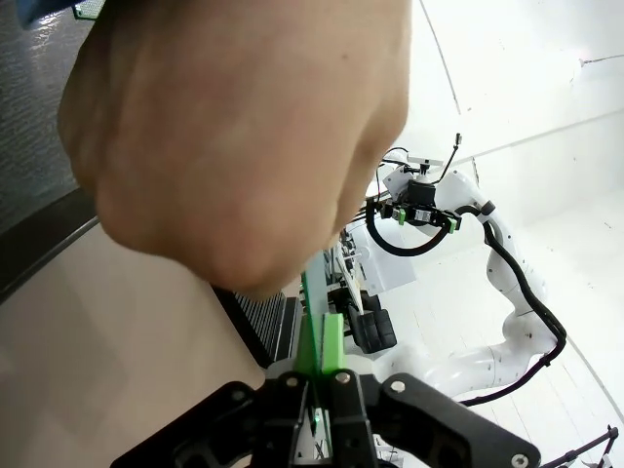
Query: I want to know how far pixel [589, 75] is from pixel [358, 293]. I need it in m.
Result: approx. 4.38 meters
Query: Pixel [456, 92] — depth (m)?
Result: approx. 3.70 meters
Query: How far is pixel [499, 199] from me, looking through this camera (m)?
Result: approx. 4.33 meters
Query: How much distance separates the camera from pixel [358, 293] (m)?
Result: approx. 2.68 meters
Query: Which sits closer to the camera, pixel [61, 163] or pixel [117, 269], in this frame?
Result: pixel [61, 163]
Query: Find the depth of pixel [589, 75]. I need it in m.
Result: approx. 3.35 meters
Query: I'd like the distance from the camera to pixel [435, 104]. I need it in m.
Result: approx. 3.80 meters
